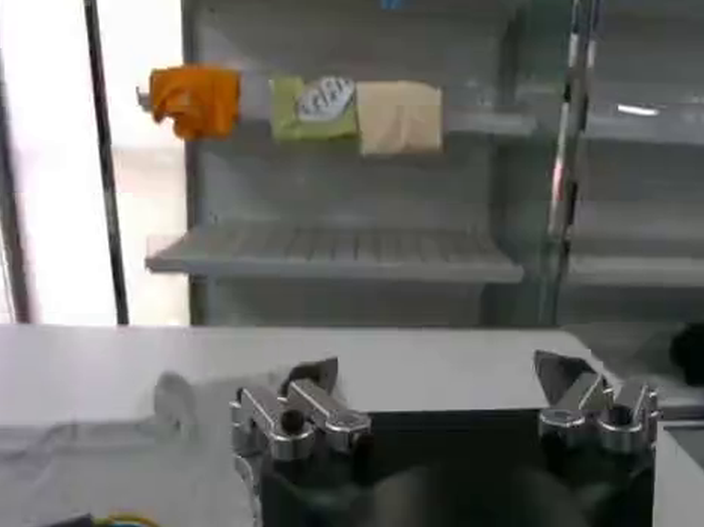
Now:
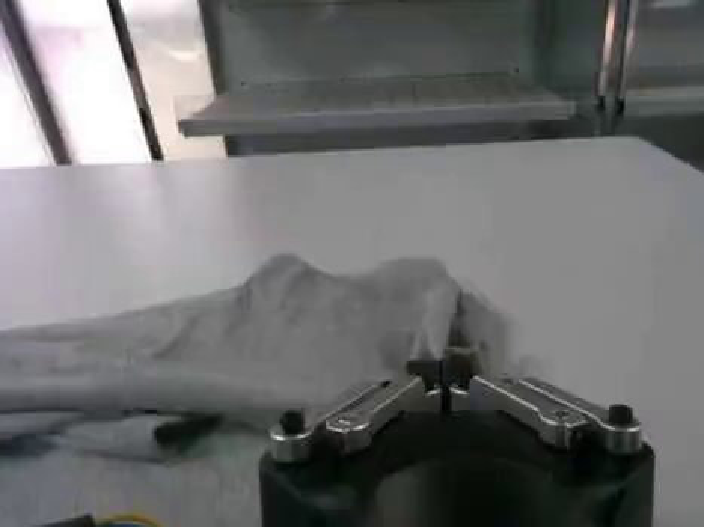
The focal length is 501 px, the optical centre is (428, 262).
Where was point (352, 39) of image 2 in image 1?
[324, 189]
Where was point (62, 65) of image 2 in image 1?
[39, 183]
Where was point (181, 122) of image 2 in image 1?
[149, 259]
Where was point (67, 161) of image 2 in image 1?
[21, 272]
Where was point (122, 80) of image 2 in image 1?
[97, 201]
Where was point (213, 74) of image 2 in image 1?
[188, 209]
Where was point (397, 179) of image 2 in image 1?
[350, 372]
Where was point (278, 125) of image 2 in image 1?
[244, 269]
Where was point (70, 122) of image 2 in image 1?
[34, 235]
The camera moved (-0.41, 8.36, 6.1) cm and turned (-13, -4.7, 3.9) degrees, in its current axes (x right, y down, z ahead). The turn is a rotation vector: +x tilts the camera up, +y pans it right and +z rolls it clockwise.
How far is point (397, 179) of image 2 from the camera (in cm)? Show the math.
Same point in image 1: (350, 372)
Lens distortion: small
With the camera's turn undone = (350, 372) rotated by (13, 4.7, -3.9) degrees = (397, 260)
Disparity in y = 260 - 179 = 81 px
Pixels from centre = 260 - 262 = -2 px
Depth = (focal length · move down - pixels from centre · move ahead) / disparity = (501 · 8.36 - (-2) · 6.1) / 81 = (4188.36 - (-12.2)) / 81 = 4200.56 / 81 = 51.9 cm
